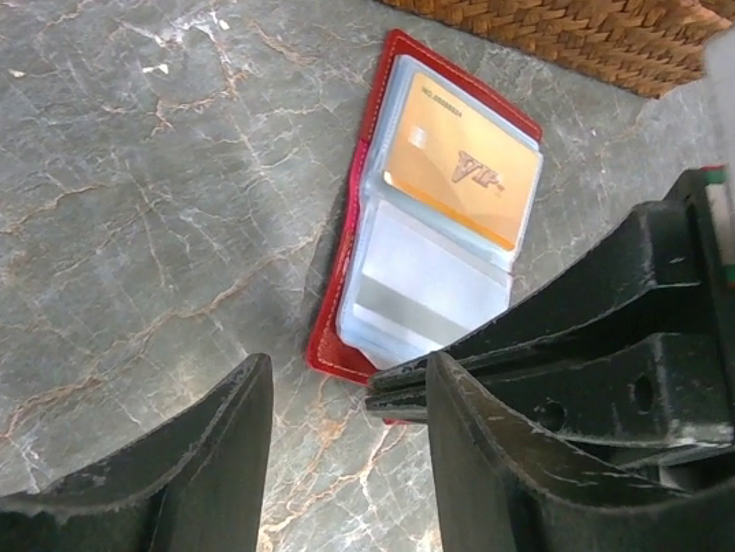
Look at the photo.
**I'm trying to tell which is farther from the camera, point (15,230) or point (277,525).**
point (277,525)

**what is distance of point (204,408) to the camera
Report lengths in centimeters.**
10.3

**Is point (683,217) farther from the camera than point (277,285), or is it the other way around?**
point (277,285)

